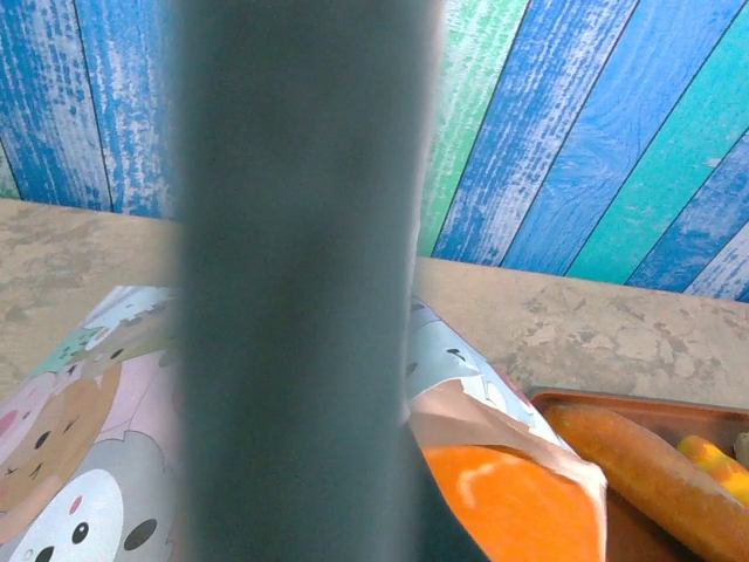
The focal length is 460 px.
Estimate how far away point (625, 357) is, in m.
0.514
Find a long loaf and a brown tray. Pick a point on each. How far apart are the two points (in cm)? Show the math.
Long loaf: at (653, 477), depth ≈ 33.9 cm
Brown tray: at (638, 539), depth ≈ 36.1 cm
Offset in the image plane ≈ 6.0 cm
Depth offset = 36.1 − 33.9 = 2.2 cm
Distance = √(offset in the image plane² + depth offset²) = √(6.0² + 2.2²) = 6.4 cm
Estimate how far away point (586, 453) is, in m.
0.366
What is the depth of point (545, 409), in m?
0.419
